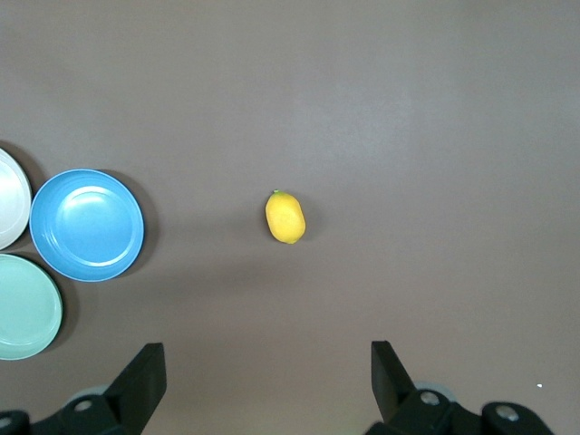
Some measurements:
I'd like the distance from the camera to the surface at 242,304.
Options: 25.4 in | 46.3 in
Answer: 25.4 in
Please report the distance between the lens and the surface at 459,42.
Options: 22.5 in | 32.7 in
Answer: 22.5 in
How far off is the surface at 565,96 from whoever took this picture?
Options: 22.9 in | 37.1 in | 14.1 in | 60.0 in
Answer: 22.9 in
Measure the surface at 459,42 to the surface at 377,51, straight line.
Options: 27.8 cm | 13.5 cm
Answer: 13.5 cm
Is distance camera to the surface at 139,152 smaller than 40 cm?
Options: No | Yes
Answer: No
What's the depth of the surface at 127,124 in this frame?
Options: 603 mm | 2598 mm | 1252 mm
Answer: 603 mm
